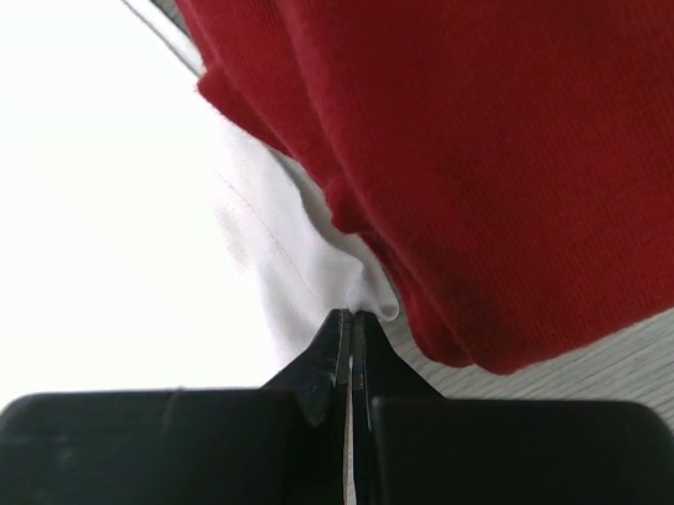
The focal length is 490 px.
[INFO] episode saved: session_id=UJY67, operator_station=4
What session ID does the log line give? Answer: UJY67
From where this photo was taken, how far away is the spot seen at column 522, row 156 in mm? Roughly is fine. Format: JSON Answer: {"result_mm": 58}
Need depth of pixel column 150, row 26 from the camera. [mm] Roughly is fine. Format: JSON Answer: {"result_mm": 167}
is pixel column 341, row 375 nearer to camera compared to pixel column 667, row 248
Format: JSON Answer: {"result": false}
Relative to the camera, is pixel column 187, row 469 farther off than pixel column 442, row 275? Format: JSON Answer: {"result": false}
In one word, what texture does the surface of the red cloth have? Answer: Ribbed
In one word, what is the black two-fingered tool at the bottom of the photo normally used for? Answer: Gripping
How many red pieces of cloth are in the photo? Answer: One
